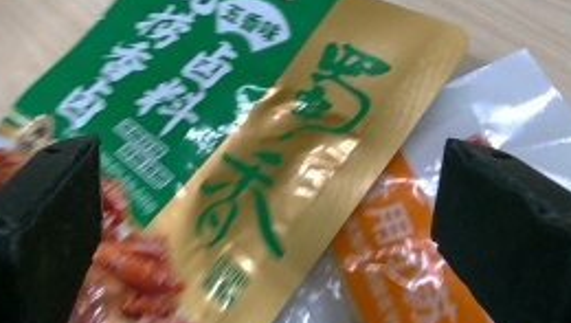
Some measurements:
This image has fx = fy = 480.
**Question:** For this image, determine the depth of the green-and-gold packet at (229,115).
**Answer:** I'd say 7.5 inches.

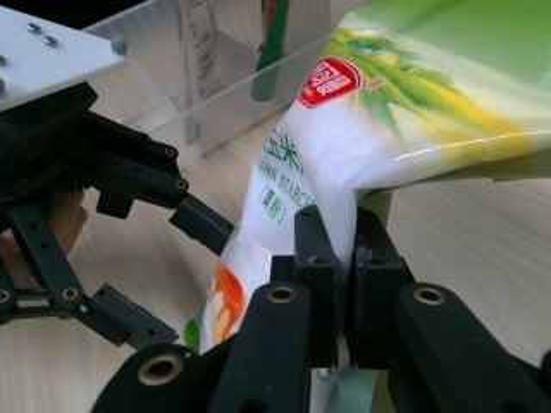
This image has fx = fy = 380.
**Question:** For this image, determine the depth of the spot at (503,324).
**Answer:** I'd say 7.3 inches.

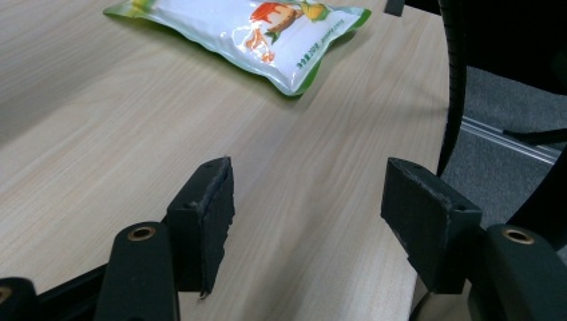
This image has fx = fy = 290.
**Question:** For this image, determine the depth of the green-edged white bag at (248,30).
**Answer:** I'd say 9.5 inches.

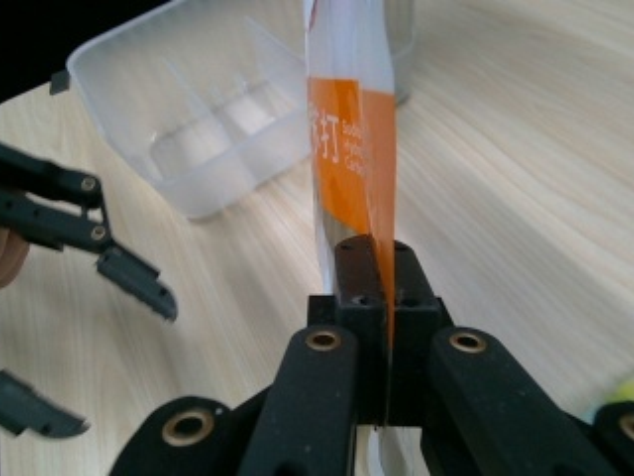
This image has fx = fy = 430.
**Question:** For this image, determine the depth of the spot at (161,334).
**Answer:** I'd say 10.7 inches.

